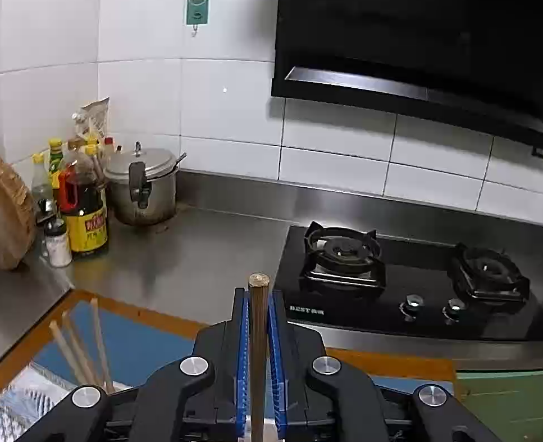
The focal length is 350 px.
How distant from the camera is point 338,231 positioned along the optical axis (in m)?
0.927

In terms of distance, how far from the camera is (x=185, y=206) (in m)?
1.120

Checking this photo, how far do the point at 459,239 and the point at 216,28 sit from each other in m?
1.000

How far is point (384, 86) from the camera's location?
0.851m

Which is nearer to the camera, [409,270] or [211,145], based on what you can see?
[409,270]

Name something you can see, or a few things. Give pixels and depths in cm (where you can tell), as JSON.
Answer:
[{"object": "hob", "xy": [412, 286], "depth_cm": 81.0}, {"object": "darker chopstick", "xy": [258, 370]}]

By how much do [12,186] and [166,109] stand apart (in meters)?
0.569

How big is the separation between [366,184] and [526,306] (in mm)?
608

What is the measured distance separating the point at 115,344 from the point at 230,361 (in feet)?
1.748

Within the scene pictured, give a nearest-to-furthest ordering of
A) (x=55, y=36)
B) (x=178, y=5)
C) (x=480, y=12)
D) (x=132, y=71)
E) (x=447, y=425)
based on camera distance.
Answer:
(x=447, y=425) → (x=480, y=12) → (x=55, y=36) → (x=178, y=5) → (x=132, y=71)

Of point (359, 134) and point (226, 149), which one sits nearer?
point (359, 134)

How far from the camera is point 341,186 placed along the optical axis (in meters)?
1.046

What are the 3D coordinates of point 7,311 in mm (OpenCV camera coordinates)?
(-558, 199, 559)

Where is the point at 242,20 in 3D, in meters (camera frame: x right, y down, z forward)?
(-0.076, -0.578, 0.878)

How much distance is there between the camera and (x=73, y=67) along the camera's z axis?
879 millimetres

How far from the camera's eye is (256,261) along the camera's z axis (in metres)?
0.864

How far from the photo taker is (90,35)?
90.9cm

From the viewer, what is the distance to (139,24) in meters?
0.920
